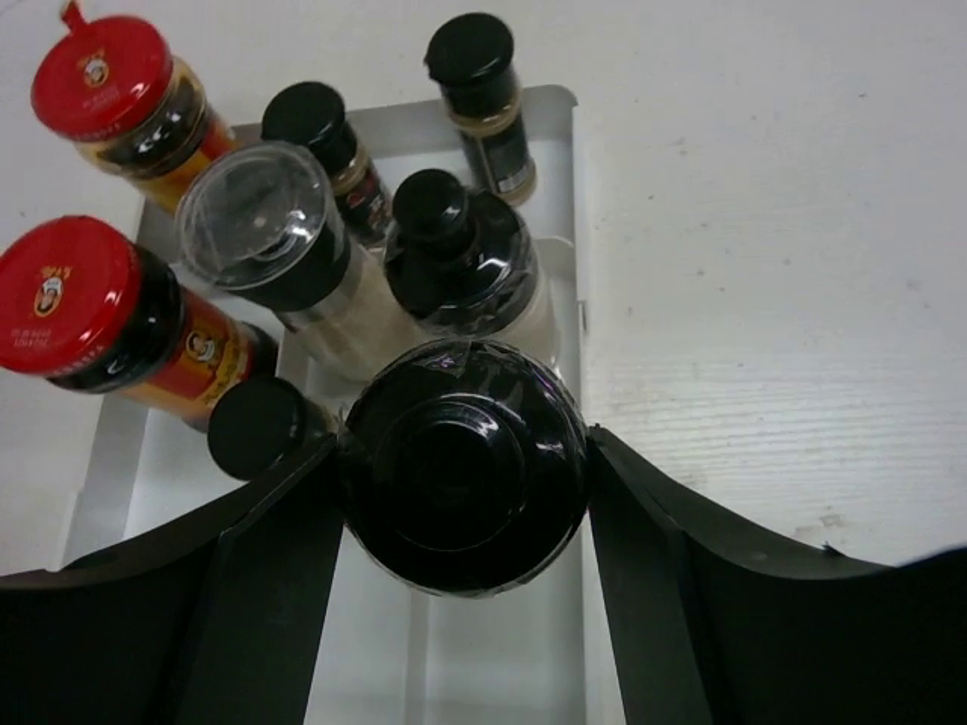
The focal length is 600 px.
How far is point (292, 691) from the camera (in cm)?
10.5
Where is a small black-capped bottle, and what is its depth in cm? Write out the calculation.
Position in the image: (266, 429)
Edges: (212, 454), (302, 396)
Size in pixels = sqrt((302 - 212)^2 + (454 - 396)^2) = 107 px
True size ≈ 4.0 cm
Distance from the camera = focal length * true size / size in pixels = 600 * 4.0 / 107 = 22.4 cm
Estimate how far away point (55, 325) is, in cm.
21.7
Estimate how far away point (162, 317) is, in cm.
23.9
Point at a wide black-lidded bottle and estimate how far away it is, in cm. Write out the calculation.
Position in the image: (463, 462)
Edges: (464, 340), (464, 595)
Size in pixels = 595 - 340 = 255 px
True size ≈ 5.3 cm
Distance from the camera = focal length * true size / size in pixels = 600 * 5.3 / 255 = 12.5 cm
